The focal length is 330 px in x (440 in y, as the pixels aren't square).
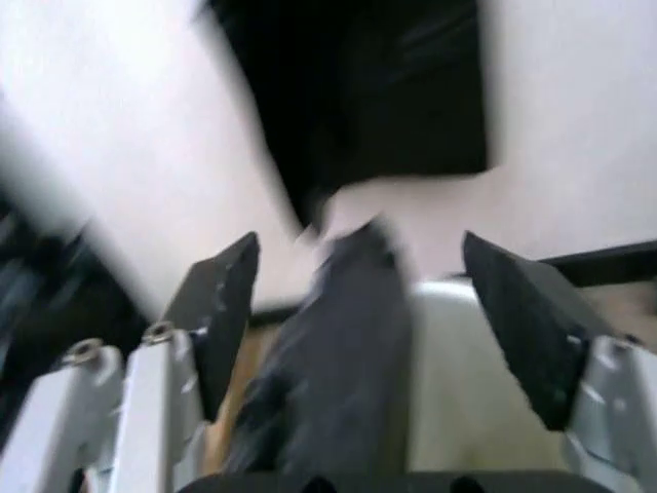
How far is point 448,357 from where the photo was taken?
0.952ft

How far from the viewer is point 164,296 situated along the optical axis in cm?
74.2

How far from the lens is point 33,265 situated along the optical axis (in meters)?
0.659
